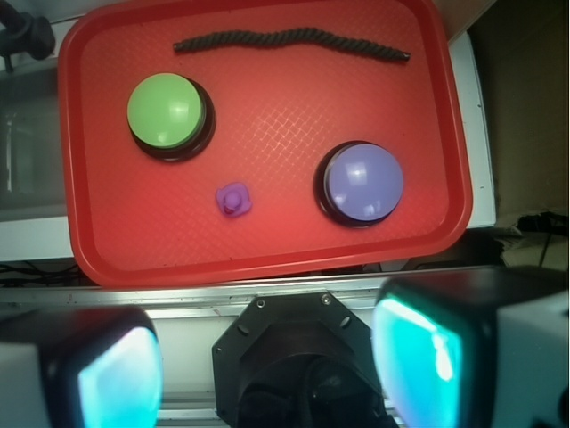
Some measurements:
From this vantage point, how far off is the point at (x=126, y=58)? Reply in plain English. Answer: From where the picture was taken, the point at (x=126, y=58) is about 0.301 meters away.
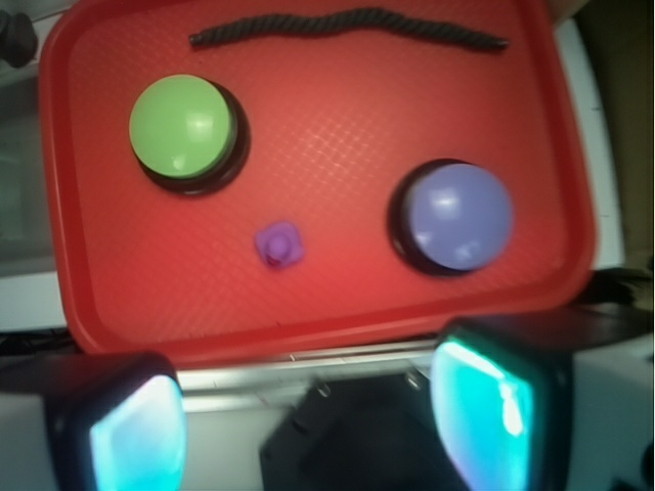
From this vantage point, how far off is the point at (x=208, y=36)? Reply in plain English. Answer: From where the picture was taken, the point at (x=208, y=36) is about 0.252 meters away.
